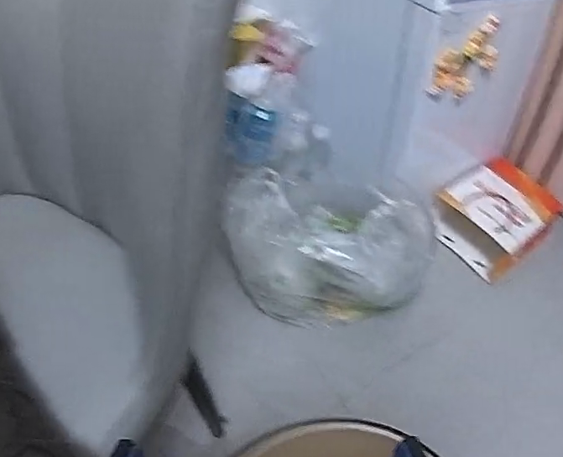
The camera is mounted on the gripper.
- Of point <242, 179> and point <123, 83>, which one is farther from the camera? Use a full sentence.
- In this photo, of point <123, 83> and point <242, 179>, the more distant one is point <242, 179>.
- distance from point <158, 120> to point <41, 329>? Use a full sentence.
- The straight-line distance between point <158, 120> and point <41, 329> is 10.1 inches.
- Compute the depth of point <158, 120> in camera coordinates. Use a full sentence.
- Point <158, 120> lies at roughly 11.6 inches from the camera.
